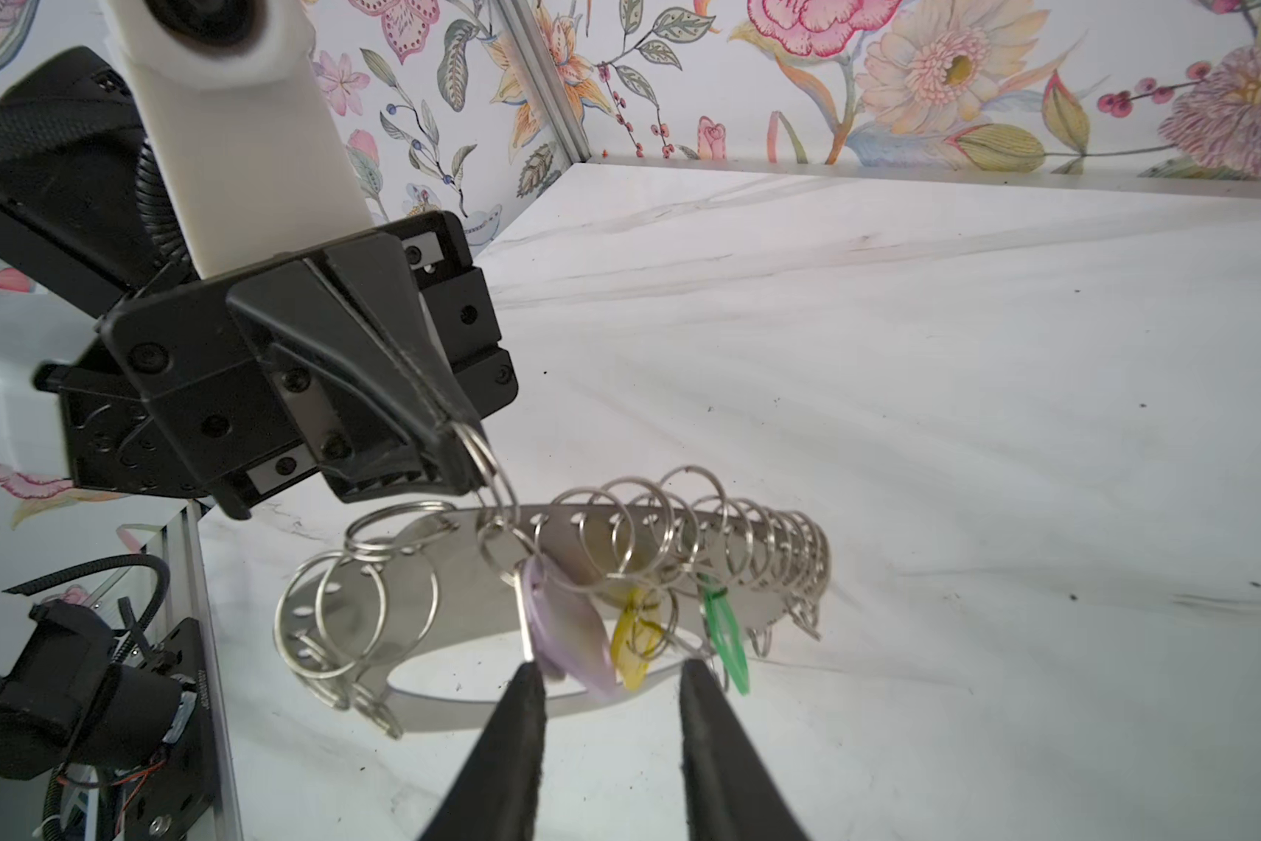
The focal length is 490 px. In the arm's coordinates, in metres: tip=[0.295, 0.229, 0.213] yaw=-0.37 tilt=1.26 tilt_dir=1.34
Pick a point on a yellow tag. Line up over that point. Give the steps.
Yellow tag: pixel (633, 668)
Where the gripper would land: (770, 819)
Offset right in the picture ≈ -0.001 m
Offset up in the picture ≈ 0.010 m
Picture right, in the arm's axes = (cos(yaw), sin(yaw)) = (cos(-0.37), sin(-0.37)) = (0.932, -0.362)
Picture up, in the arm's axes = (-sin(yaw), cos(yaw)) = (0.362, 0.932)
Move = offset right × picture right + offset up × picture up = -0.001 × (0.932, -0.362) + 0.010 × (0.362, 0.932) = (0.003, 0.010) m
Goal = tip + move = (0.295, 0.229) + (0.003, 0.010) = (0.298, 0.239) m
Length of the move = √(0.003² + 0.010²) = 0.010 m
Already lined up (within 0.02 m)? 0.010 < 0.02, so yes
